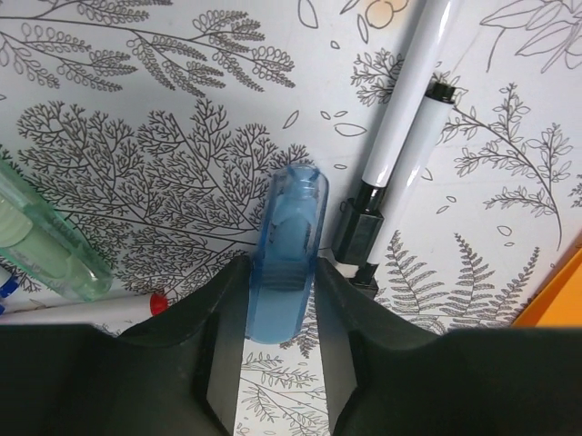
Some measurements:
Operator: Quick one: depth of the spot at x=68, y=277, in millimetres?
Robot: 131 mm, roughly.
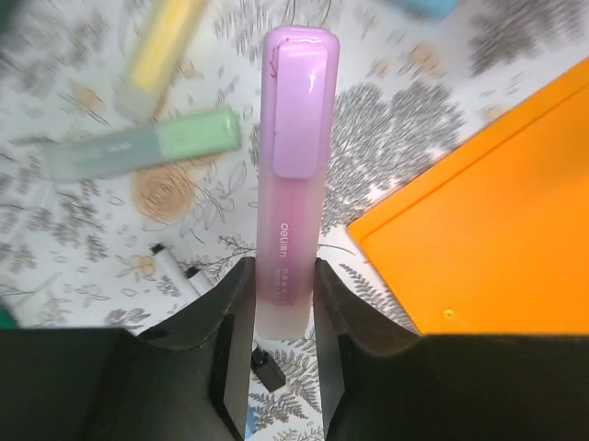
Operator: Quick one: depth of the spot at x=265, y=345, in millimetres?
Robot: 254 mm, roughly.
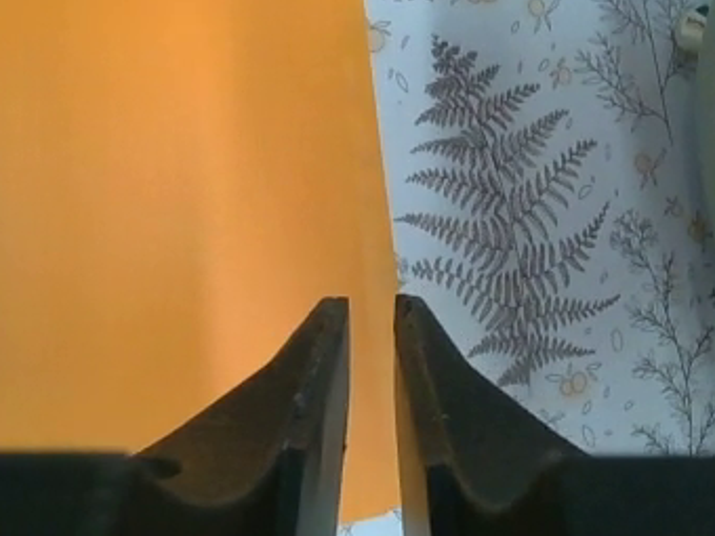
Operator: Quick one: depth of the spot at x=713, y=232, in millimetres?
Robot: 389 mm, roughly.
